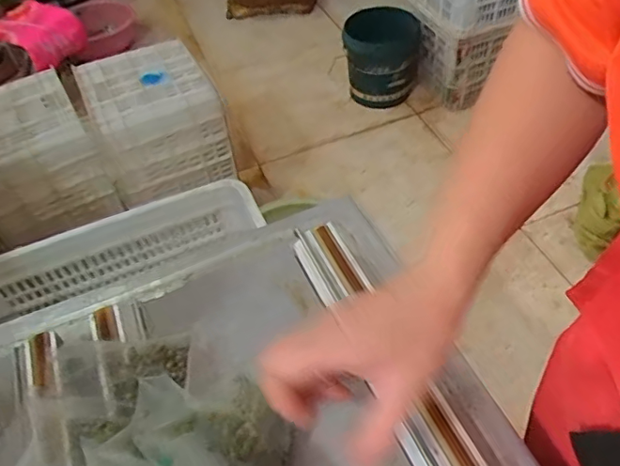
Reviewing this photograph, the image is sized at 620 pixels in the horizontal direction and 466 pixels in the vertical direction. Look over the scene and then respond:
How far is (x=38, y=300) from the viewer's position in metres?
1.034

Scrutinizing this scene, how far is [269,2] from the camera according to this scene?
245.1 cm

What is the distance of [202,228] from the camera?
1073 mm

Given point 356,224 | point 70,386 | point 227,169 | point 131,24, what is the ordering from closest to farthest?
point 70,386 → point 356,224 → point 227,169 → point 131,24

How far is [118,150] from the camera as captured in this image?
1241mm

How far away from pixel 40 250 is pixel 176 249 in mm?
244

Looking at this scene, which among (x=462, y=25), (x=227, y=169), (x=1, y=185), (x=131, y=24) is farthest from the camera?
(x=131, y=24)

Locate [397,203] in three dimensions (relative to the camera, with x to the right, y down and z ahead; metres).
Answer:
(0.267, -0.090, 1.665)

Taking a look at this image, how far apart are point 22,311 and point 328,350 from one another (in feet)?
2.975

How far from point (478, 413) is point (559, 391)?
10.6cm

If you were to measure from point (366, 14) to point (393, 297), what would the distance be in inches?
70.76

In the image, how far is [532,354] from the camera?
1427mm

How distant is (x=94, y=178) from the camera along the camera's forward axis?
4.244 ft

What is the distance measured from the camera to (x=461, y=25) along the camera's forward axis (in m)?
1.760

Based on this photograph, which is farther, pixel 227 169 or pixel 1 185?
pixel 227 169

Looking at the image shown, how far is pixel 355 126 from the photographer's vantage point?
6.772ft

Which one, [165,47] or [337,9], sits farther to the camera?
[337,9]

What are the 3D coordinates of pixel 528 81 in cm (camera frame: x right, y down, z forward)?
(14.1, -9.8, 35.4)

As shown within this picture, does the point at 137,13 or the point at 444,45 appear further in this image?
the point at 137,13

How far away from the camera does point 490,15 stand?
1.761m

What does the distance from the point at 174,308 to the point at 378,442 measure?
0.260 meters

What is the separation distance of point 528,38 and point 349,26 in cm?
161.0

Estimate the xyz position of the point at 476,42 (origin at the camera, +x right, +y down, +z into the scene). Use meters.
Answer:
(0.552, -0.629, 1.812)
